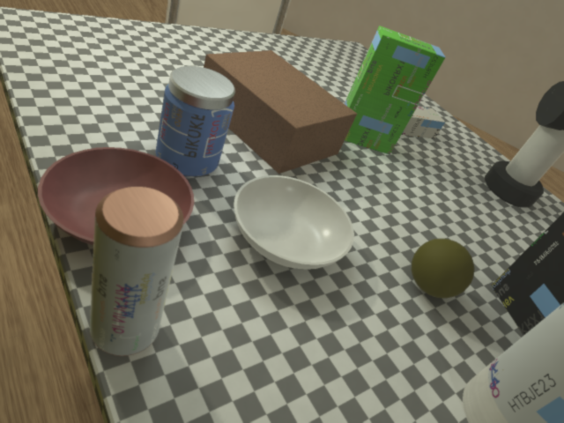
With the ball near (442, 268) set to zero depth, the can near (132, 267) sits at -19.0cm.
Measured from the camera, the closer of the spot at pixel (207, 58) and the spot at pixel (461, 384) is the spot at pixel (461, 384).
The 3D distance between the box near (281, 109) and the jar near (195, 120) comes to 13.7cm.
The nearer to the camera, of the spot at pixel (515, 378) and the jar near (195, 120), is the spot at pixel (515, 378).
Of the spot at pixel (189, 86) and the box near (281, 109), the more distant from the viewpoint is the box near (281, 109).
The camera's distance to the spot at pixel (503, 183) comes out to 71.6cm.
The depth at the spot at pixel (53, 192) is 40.9cm.
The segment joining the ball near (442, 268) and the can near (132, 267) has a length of 32.4cm.
